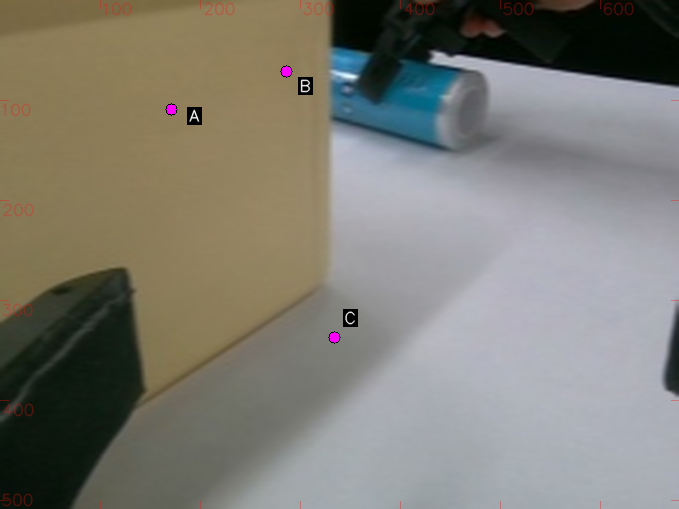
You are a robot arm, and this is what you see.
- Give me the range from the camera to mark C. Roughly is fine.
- 0.24m
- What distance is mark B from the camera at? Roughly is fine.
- 0.20m
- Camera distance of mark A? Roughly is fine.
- 0.17m
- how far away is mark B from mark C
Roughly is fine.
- 0.11m
